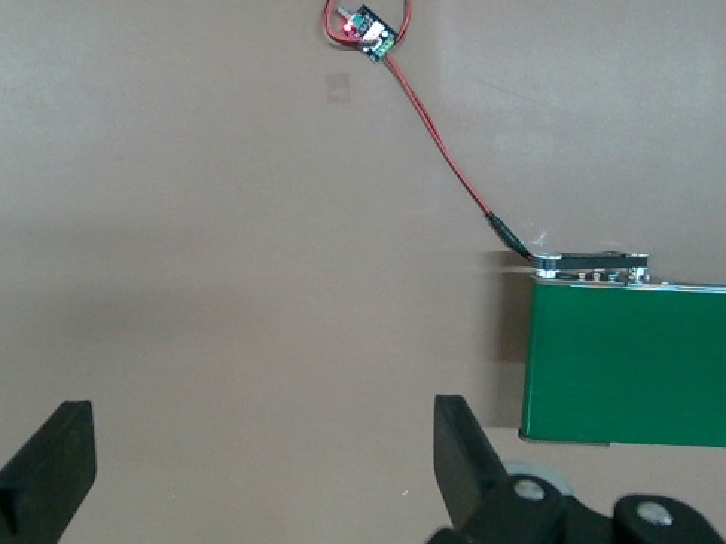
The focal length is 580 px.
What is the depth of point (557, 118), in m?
0.583
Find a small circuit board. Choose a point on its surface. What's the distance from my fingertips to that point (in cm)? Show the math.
Where the fingertips would meet: pixel (267, 411), depth ≈ 16.4 cm
Small circuit board: pixel (363, 24), depth ≈ 56.9 cm
Forward = object depth - fingertip depth = 56.9 - 16.4 = 40.5 cm
Right of the fingertips ≈ 7.0 cm
Down from the fingertips ≈ -23.0 cm
Straight-line distance = √(forward² + right² + down²) = √(40.5² + 7.0² + (-23.0)²) = 47.1 cm
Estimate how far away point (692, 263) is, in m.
0.593
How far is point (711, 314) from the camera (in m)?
0.526
